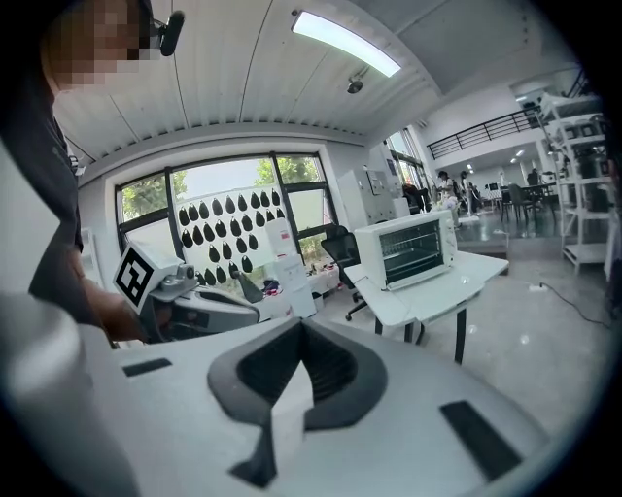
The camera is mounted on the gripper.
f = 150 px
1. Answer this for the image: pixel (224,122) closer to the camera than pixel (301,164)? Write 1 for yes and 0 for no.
1
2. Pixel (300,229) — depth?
2.49 m
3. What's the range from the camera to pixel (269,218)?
2.30 m
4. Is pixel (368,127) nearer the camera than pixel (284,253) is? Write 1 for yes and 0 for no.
0
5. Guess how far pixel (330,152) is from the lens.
2.45 m
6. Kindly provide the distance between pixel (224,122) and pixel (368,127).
2.76 m
